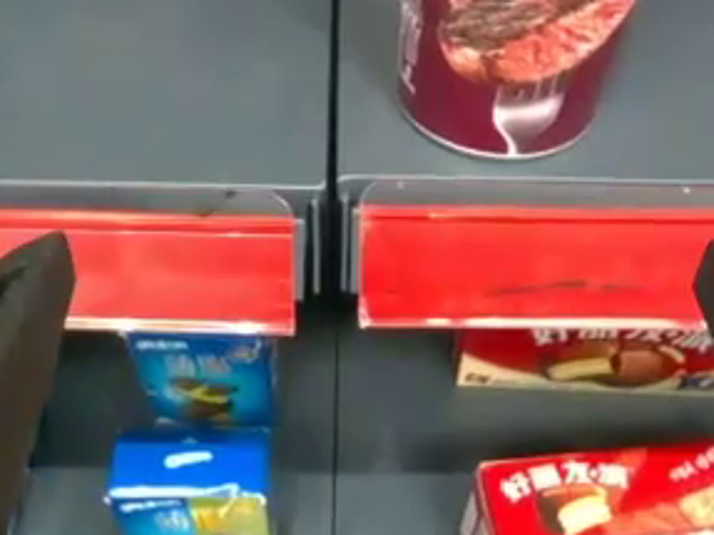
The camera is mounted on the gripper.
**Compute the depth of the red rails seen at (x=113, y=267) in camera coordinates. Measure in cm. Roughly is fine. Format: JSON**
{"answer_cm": 24}

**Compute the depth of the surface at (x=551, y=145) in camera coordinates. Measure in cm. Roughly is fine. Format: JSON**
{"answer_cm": 24}

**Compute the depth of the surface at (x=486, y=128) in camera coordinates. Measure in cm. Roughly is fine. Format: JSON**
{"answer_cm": 24}

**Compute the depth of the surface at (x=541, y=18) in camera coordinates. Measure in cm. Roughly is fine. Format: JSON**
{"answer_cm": 21}

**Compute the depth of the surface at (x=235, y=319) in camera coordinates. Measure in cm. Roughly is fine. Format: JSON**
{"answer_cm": 25}

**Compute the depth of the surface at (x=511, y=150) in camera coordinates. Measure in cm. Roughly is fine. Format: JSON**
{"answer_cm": 24}

